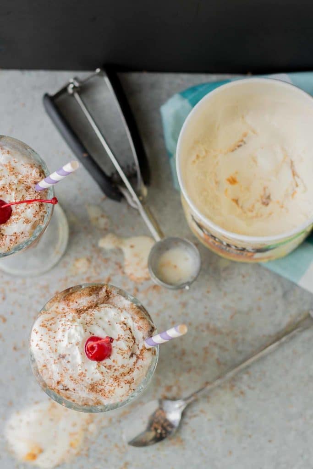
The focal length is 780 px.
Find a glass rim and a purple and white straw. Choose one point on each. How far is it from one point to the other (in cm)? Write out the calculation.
Glass rim: at (100, 406), depth ≈ 54.5 cm
Purple and white straw: at (57, 176), depth ≈ 50.3 cm
Difference across the image ≈ 16.0 cm
Depth difference = 54.5 - 50.3 = 4.2 cm
Total distance = sqrt(difference across the image^2 + depth difference^2) = sqrt(16.0^2 + 4.2^2) = 16.5 cm
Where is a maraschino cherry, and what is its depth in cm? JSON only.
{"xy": [98, 348], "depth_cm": 53.0}
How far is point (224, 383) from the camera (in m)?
0.624
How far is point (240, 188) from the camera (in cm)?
59.1
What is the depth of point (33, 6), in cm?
56.8
